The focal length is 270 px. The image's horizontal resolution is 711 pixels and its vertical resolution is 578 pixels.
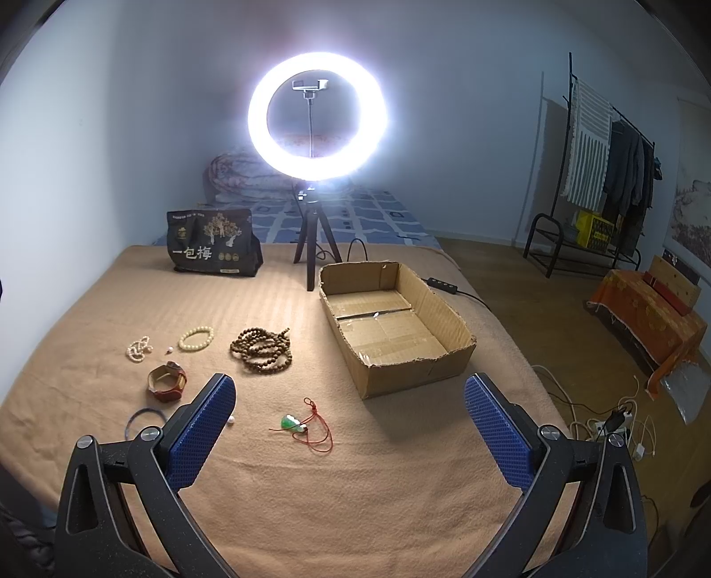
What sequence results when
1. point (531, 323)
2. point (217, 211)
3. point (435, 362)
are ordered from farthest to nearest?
1. point (531, 323)
2. point (217, 211)
3. point (435, 362)

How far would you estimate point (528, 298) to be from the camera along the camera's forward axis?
4.162ft

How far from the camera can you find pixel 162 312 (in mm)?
438

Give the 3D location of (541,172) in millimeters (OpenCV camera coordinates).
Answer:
(1547, -995, 1637)

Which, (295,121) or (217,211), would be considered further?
(217,211)

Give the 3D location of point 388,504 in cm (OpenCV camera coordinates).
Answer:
(3.8, 20.9, 21.3)

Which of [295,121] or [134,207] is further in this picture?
[134,207]

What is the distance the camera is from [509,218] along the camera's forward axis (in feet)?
6.107

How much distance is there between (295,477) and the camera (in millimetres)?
233

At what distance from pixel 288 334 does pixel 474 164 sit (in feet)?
6.076

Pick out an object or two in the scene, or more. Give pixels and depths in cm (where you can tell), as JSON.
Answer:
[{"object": "red cord", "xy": [306, 427]}, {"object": "small white bead", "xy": [230, 421]}, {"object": "black tripod", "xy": [311, 244], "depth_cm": 54.7}, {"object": "black printed bag", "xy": [213, 247], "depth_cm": 55.5}, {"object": "tan ribbed blanket", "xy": [310, 467], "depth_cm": 24.5}, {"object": "open brown cardboard box", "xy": [449, 311], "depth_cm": 40.7}]

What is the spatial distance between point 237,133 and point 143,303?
4.565 ft

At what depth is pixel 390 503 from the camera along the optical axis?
21.3 cm

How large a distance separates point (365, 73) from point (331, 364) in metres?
0.496

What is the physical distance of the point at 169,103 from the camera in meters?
0.679

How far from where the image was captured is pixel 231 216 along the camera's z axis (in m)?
0.526

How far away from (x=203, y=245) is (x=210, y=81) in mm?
1076

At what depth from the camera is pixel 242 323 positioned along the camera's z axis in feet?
1.446
